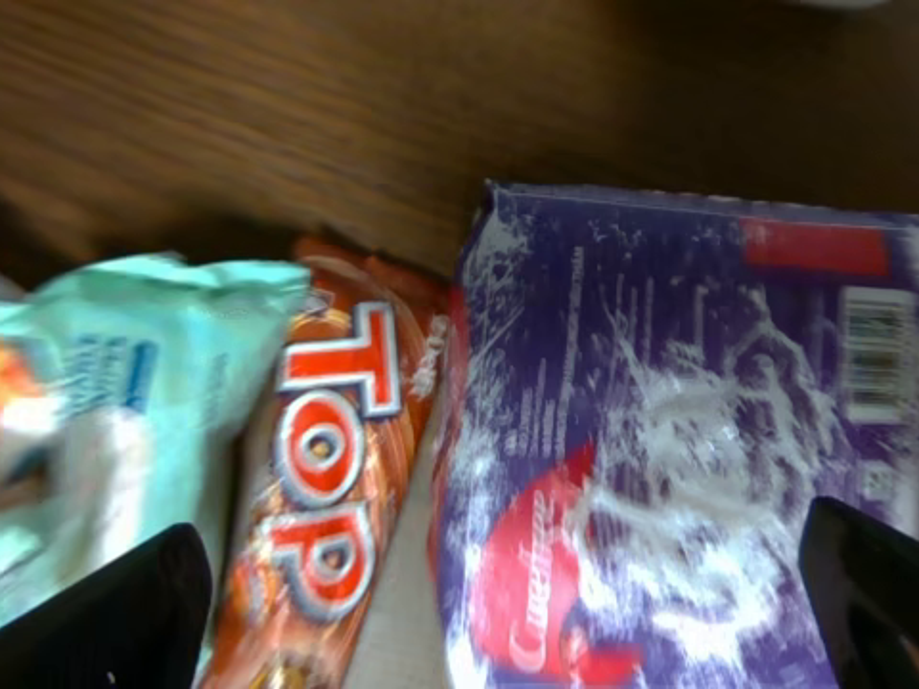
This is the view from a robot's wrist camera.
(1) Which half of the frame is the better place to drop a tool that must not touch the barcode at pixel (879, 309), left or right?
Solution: left
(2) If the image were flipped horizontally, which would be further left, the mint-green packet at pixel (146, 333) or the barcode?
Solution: the barcode
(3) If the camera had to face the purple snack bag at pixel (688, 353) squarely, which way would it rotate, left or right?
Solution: right
